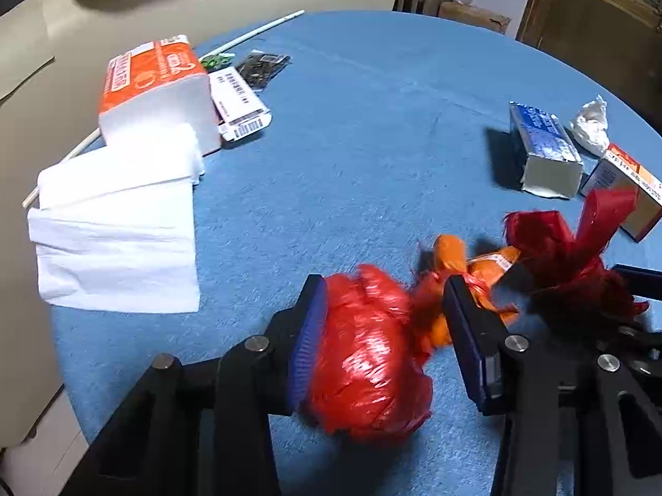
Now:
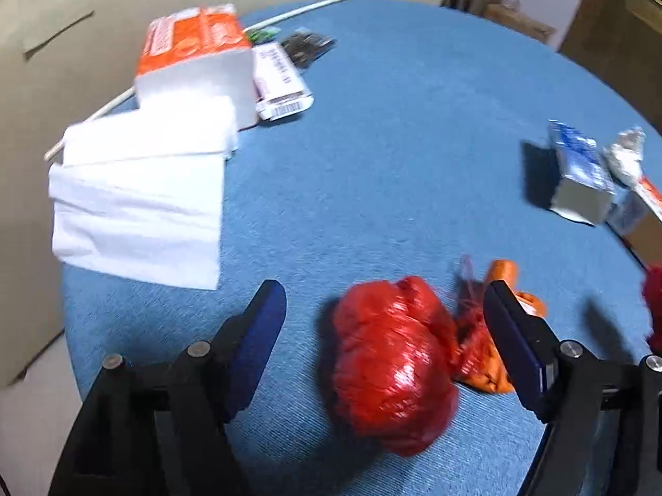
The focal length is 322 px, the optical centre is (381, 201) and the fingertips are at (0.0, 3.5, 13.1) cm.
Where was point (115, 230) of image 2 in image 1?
[96, 266]
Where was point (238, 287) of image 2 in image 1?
[218, 306]
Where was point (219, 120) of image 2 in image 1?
[183, 146]
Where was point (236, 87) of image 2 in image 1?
[196, 113]
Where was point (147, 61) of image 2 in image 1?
[108, 98]
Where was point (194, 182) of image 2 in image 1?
[166, 209]
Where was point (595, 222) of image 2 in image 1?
[569, 195]
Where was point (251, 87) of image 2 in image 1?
[211, 112]
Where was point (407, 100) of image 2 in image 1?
[366, 104]
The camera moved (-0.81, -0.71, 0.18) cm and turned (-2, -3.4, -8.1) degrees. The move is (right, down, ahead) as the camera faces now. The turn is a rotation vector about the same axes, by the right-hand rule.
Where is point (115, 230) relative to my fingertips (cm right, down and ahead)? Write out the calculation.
Same point in image 1: (96, 266)
Lens distortion: significant, but it mostly cancels in the depth
With the camera's turn undone = (96, 266) rotated by (2, 3.4, 8.1) degrees = (124, 214)
Shift in y = 214 - 230 = -16 px
Pixels from centre = 214 - 201 = 13 px
Depth = (focal length * move down - pixels from centre * move ahead) / shift = (322 * (-0.71) - 13 * 0.18) / (-16) = (-228.62 - 2.34) / (-16) = -230.96 / (-16) = 14.4 cm
Right of the camera ~ -16.0 cm
Down from the camera ~ 1.8 cm
Offset = (right, down, depth) - fingertips = (-16.0, 1.8, 14.4) - (0.0, 3.5, 13.1) = (-16.0, -1.7, 1.3) cm
Is that point where the fingertips would close? no
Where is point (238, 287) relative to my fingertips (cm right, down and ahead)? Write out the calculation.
Same point in image 1: (218, 306)
Lens distortion: too large to triangulate
Depth by eye ~ 15.7 cm
Right of the camera ~ -7.8 cm
Down from the camera ~ 4.6 cm
Offset = (right, down, depth) - fingertips = (-7.8, 4.6, 15.7) - (0.0, 3.5, 13.1) = (-7.8, 1.1, 2.6) cm
Is that point where the fingertips would close? no
